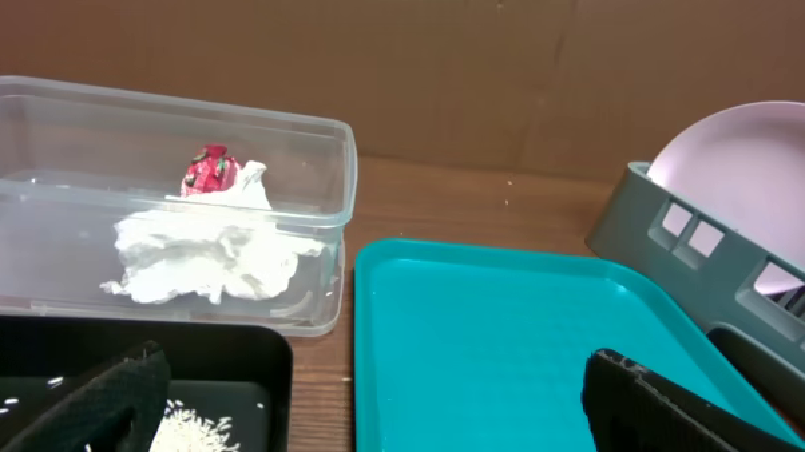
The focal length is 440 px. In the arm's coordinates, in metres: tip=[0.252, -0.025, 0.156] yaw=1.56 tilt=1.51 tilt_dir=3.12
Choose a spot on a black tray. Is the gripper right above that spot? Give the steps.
Black tray: at (12, 352)
Spot straight below the gripper: below the picture
Error right in the picture ≈ -0.183 m
Error up in the picture ≈ 0.104 m
Picture right, in the arm's axes = (cos(yaw), sin(yaw)) = (cos(1.56), sin(1.56)) = (0.011, 1.000)
Picture up, in the arm's axes = (-sin(yaw), cos(yaw)) = (-1.000, 0.011)
Move = error right × picture right + error up × picture up = -0.183 × (0.011, 1.000) + 0.104 × (-1.000, 0.011) = (-0.106, -0.182) m
Goal = tip + move = (0.252, -0.025) + (-0.106, -0.182) = (0.146, -0.207) m
Distance to move = √((-0.106)² + (-0.182)²) = 0.211 m
Lined up (within 0.02 m)? 0.211 ≥ 0.02, so no
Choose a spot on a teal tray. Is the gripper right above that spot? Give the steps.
Teal tray: at (486, 320)
Spot straight below the gripper: below the picture
Error right in the picture ≈ 0.120 m
Error up in the picture ≈ 0.205 m
Picture right, in the arm's axes = (cos(yaw), sin(yaw)) = (cos(1.56), sin(1.56)) = (0.011, 1.000)
Picture up, in the arm's axes = (-sin(yaw), cos(yaw)) = (-1.000, 0.011)
Move = error right × picture right + error up × picture up = 0.120 × (0.011, 1.000) + 0.205 × (-1.000, 0.011) = (-0.204, 0.122) m
Goal = tip + move = (0.252, -0.025) + (-0.204, 0.122) = (0.048, 0.097) m
Distance to move = √((-0.204)² + 0.122²) = 0.238 m
Lined up (within 0.02 m)? 0.238 ≥ 0.02, so no
